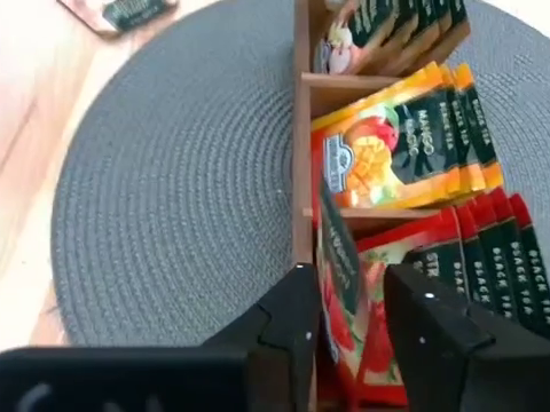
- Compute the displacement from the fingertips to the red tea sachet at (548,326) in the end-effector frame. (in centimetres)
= right by 6.1, down by 1.8 and back by 0.1
